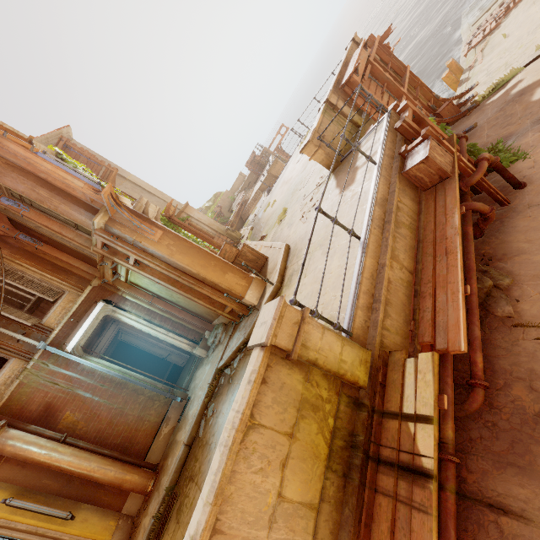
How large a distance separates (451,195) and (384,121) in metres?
2.80

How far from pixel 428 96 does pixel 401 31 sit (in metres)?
44.8

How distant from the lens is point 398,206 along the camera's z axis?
200 inches

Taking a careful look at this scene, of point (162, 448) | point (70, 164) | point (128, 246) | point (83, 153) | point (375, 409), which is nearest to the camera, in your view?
point (375, 409)

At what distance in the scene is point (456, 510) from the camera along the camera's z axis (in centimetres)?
313

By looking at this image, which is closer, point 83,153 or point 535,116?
point 535,116

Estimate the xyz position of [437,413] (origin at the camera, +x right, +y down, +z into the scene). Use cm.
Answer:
(171, 147, 275)

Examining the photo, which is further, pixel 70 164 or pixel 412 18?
pixel 412 18

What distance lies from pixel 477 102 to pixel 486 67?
3.89 meters

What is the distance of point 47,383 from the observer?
24.9ft

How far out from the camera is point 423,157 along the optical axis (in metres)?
5.00

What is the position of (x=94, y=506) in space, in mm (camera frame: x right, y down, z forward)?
(-4635, 6266, 7148)

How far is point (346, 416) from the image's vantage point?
3193 millimetres

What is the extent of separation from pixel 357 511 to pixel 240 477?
131 cm

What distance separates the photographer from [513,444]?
10.9 ft

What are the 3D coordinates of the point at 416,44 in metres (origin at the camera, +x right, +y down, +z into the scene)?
(17.89, -27.59, 33.00)

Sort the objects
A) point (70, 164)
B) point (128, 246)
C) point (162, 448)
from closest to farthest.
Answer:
point (128, 246)
point (162, 448)
point (70, 164)

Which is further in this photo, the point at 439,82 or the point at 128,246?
the point at 439,82

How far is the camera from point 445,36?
1041 inches

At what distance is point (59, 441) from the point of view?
23.5ft

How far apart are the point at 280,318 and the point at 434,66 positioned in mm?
32971

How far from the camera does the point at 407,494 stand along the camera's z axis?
2.59 meters

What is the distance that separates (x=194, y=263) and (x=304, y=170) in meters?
7.75
